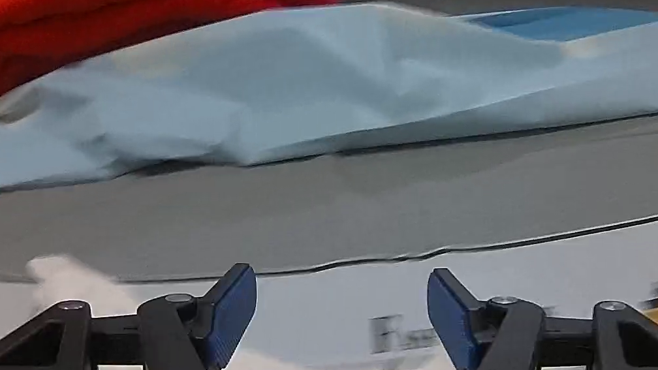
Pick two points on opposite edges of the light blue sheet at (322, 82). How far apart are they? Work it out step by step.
Physical span ≈ 15.9 cm
Endpoints: (313, 7), (331, 152)
Span in the image = sqrt((331 - 313)^2 + (152 - 7)^2) = 146 px
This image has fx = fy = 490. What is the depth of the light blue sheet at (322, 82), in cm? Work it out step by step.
Distance from the camera = focal length * physical span / span in the image = 490 * 15.9 / 146 = 53.4 cm
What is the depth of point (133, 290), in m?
0.376
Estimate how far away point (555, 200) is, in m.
0.392
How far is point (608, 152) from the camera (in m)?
0.433
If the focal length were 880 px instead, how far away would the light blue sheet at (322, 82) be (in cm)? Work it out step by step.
Distance from the camera = focal length * physical span / span in the image = 880 * 15.9 / 146 = 95.8 cm
